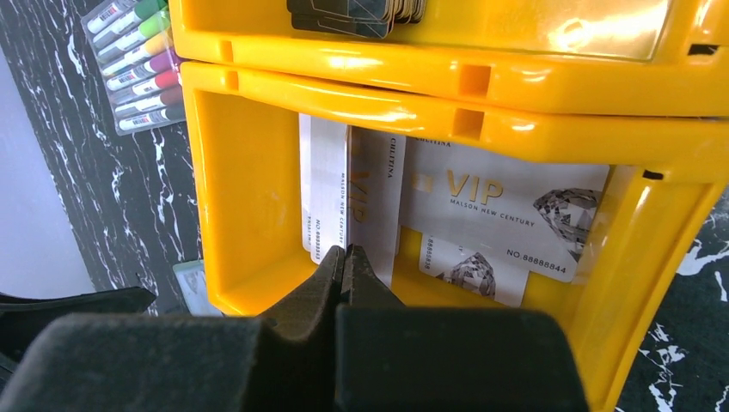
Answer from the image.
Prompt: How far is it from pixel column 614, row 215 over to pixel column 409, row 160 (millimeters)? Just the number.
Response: 93

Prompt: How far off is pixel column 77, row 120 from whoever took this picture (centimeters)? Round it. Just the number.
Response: 44

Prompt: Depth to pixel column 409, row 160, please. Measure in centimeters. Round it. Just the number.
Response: 18

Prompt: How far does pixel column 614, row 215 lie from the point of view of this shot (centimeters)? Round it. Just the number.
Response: 11

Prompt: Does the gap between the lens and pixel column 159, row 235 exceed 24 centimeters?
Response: Yes.

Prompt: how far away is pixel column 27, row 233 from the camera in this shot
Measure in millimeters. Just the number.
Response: 606

